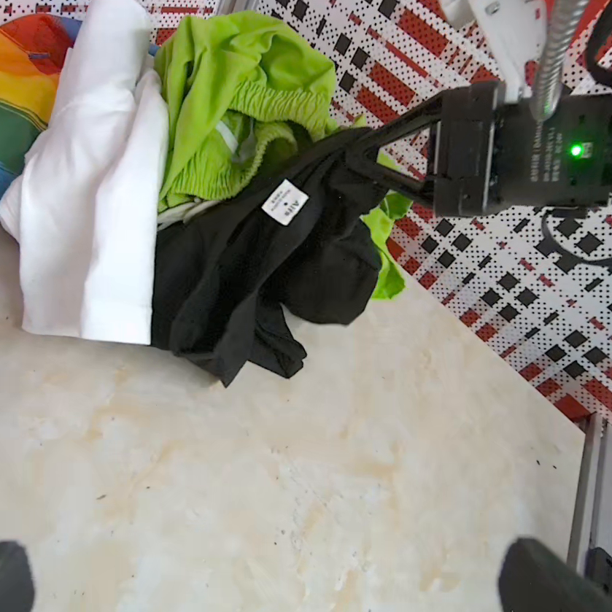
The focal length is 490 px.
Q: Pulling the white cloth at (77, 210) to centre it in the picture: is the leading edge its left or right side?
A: right
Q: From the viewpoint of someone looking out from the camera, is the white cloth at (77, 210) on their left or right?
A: left
